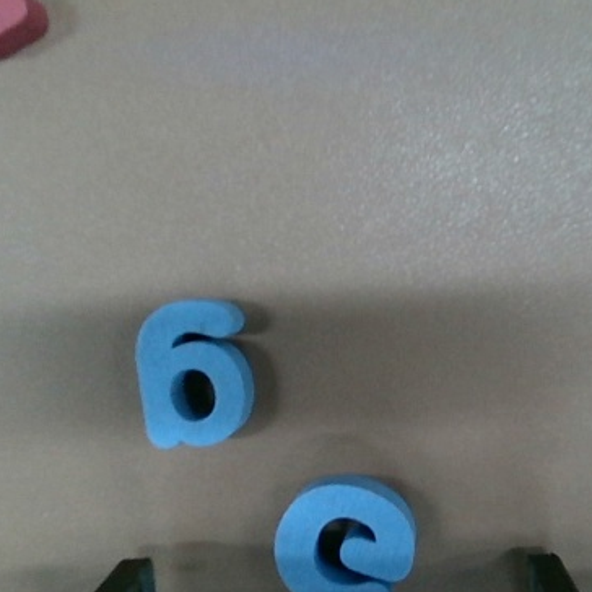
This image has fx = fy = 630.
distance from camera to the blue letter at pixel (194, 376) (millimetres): 144
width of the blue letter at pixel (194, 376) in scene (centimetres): 2.4
